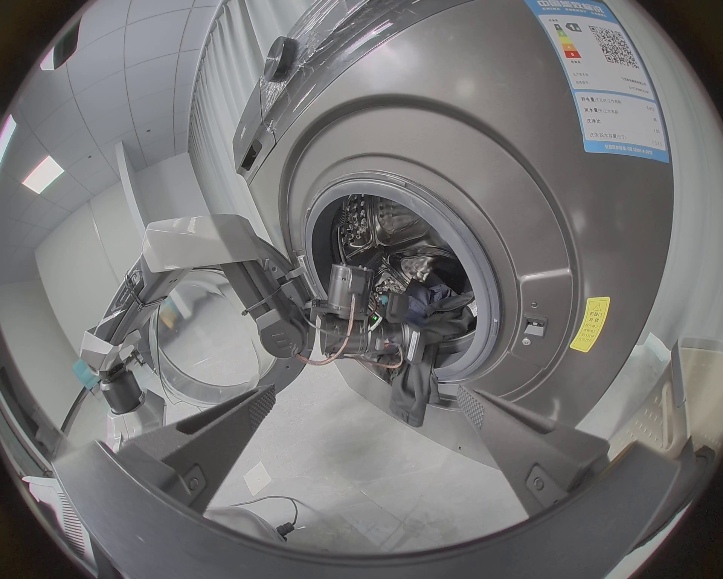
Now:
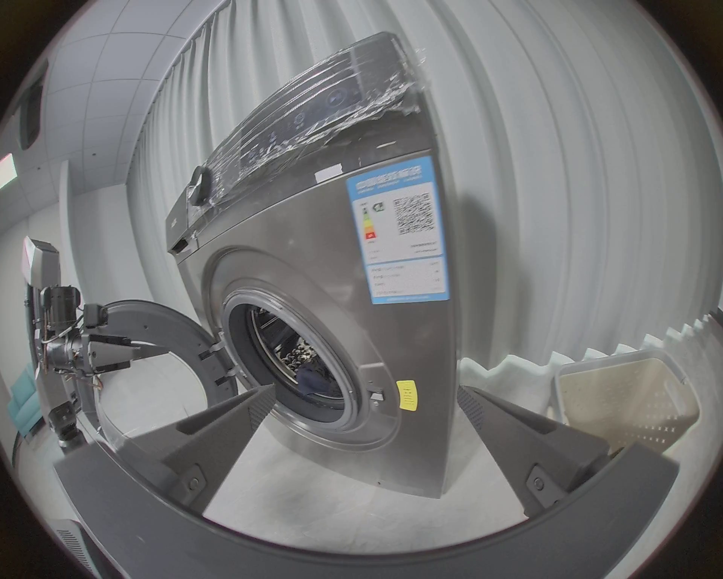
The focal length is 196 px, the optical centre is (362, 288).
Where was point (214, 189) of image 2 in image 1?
[302, 50]
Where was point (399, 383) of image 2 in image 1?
[589, 303]
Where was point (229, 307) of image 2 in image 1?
[315, 212]
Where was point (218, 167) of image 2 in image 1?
[307, 29]
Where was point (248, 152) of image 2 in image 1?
out of view
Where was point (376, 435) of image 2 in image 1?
[498, 390]
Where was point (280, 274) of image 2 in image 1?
[411, 128]
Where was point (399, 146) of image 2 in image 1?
out of view
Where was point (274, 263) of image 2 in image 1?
[403, 111]
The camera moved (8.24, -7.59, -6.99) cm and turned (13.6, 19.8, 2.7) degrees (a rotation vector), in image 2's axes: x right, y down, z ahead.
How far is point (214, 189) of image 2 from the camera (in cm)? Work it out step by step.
Match in image 1: (302, 50)
Lens distortion: too large to triangulate
Estimated depth ≈ 20.5 cm
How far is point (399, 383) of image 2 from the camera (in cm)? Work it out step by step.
Match in image 1: (589, 303)
Lens distortion: too large to triangulate
Estimated depth ≈ 20.7 cm
